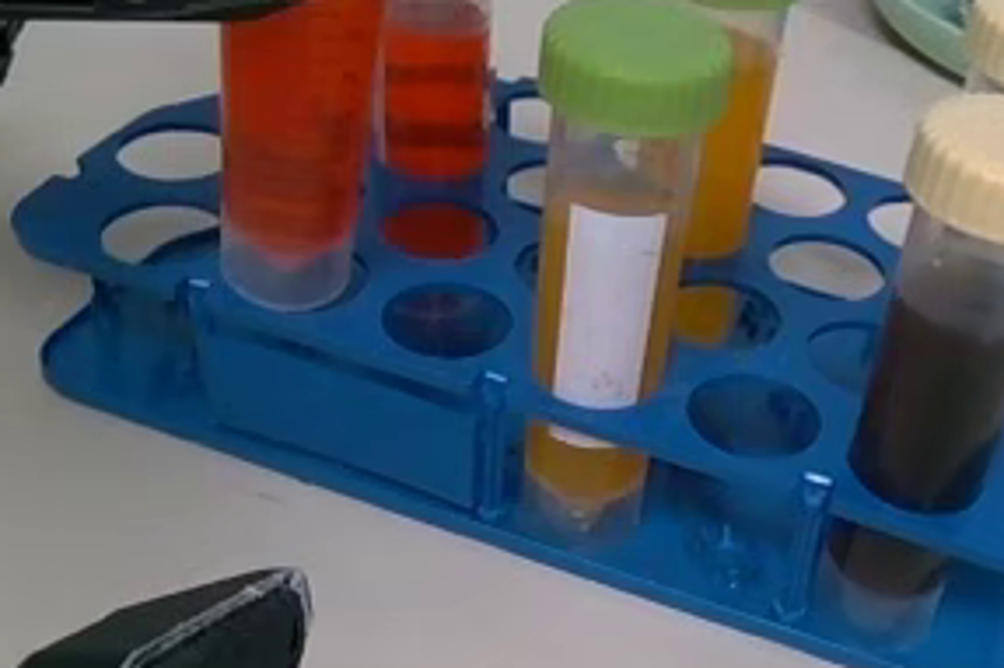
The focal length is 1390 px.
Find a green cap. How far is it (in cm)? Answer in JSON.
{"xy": [627, 68], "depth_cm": 23.2}
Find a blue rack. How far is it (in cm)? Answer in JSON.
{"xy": [393, 393], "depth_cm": 29.4}
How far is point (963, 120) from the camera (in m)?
0.23
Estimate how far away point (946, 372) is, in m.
0.25
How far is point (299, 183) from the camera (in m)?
0.27
